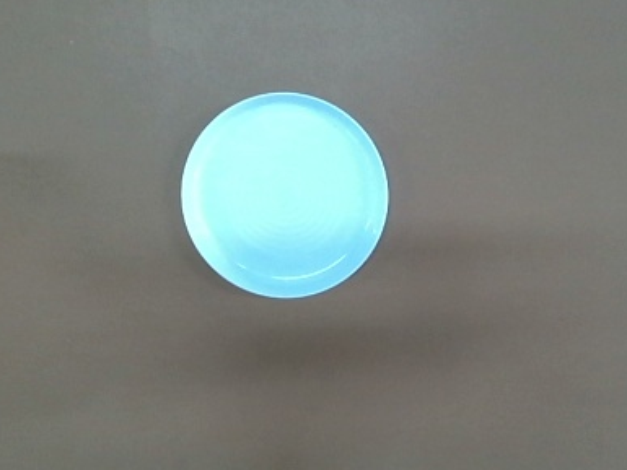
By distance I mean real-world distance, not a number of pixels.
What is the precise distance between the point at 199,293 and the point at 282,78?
213mm

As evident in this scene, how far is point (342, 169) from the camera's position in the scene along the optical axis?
576 millimetres

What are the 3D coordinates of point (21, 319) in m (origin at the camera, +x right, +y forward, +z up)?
(-0.280, 0.605, -0.082)

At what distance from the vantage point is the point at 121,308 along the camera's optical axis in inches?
23.79

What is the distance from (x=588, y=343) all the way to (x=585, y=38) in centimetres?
29.0

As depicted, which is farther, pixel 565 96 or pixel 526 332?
pixel 526 332

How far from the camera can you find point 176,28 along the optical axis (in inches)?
21.90

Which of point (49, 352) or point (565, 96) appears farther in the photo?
point (49, 352)

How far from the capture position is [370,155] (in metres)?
0.565

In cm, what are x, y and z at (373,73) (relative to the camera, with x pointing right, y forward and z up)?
(5.3, 56.5, 14.1)

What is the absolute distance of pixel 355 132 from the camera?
562 millimetres

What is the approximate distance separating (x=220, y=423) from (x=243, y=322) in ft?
0.364

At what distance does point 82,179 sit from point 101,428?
25.0 centimetres

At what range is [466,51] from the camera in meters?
0.561

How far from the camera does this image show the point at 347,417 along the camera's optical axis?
0.628 m

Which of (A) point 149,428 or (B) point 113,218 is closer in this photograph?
(B) point 113,218

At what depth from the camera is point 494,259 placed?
0.598 m

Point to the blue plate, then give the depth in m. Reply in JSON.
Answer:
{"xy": [285, 192], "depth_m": 0.581}
